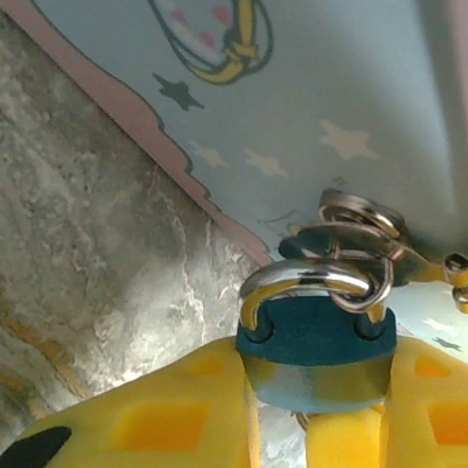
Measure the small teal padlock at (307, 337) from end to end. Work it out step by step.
Actual size: about 2.6 cm
Edges: (236, 337), (396, 337)
Size in the image = 396 - 236 = 160 px
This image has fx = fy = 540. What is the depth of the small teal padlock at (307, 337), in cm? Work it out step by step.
Distance from the camera = focal length * actual size / size in the image = 540 * 2.6 / 160 = 8.8 cm
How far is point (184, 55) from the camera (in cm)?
6.2
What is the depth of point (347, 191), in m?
0.074
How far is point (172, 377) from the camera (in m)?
0.077
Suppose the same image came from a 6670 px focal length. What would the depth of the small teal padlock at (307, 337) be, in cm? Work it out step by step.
Distance from the camera = focal length * actual size / size in the image = 6670 * 2.6 / 160 = 108.4 cm
